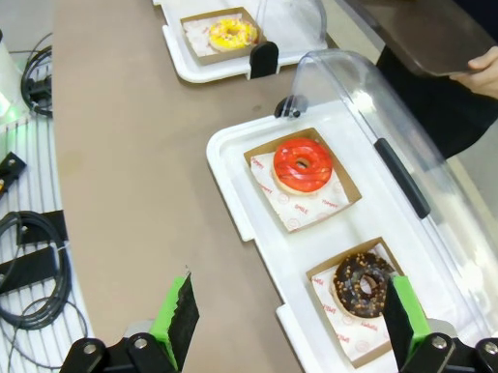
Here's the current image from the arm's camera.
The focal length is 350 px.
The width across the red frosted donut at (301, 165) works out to 87 mm.
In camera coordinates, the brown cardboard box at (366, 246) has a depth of 478 mm.
